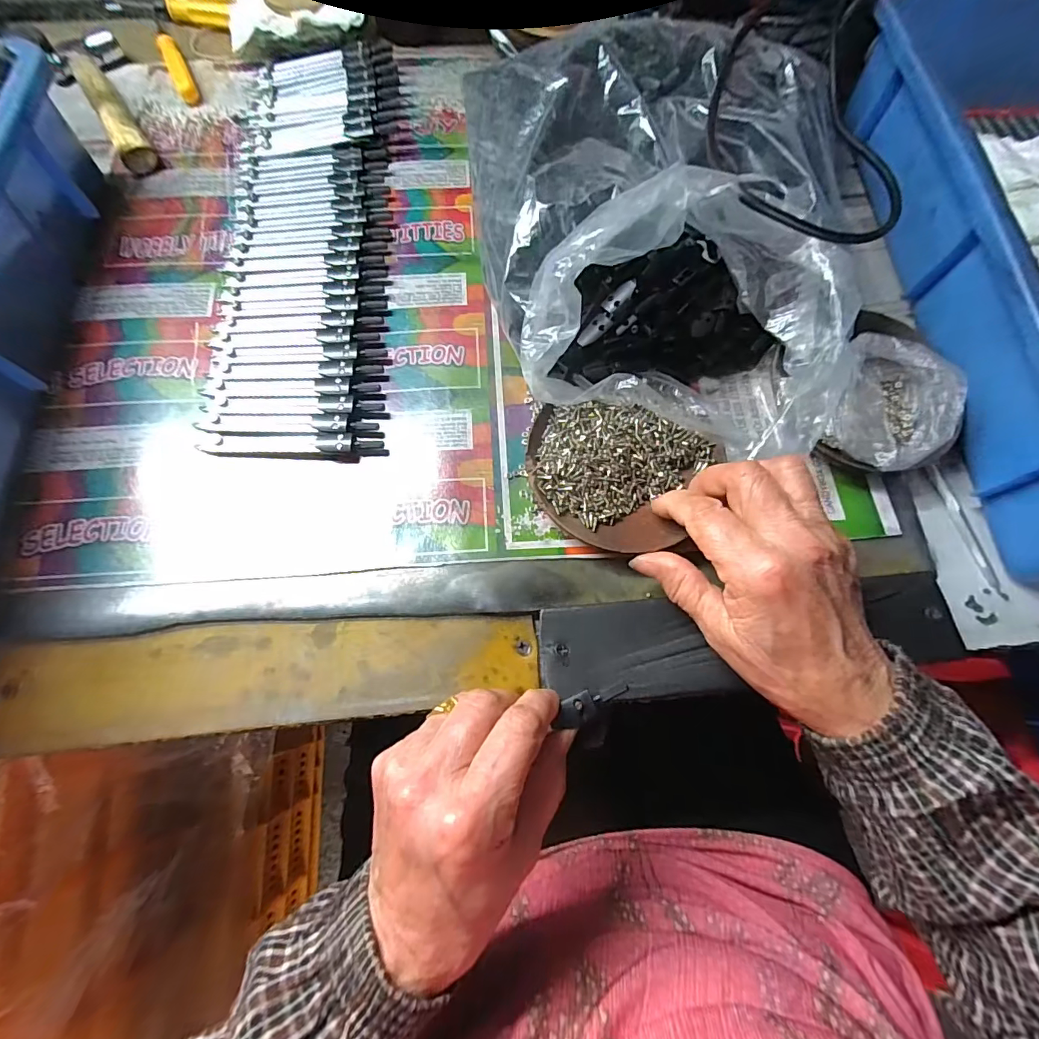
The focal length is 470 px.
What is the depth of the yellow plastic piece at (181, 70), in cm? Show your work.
Opposite edges: (161, 32), (195, 107)
Real size ≈ 6.9 cm
Apparent size = sqrt((195 - 161)^2 + (107 - 32)^2) = 82 px
Distance = focal length * real size / apparent size = 470 * 6.9 / 82 = 39.5 cm
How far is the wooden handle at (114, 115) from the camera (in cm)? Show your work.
Opposite edges: (72, 52), (149, 174)
Real size ≈ 11.5 cm
Apparent size = sqrt((149 - 72)^2 + (174 - 52)^2) = 144 px
Distance = focal length * real size / apparent size = 470 * 11.5 / 144 = 37.5 cm
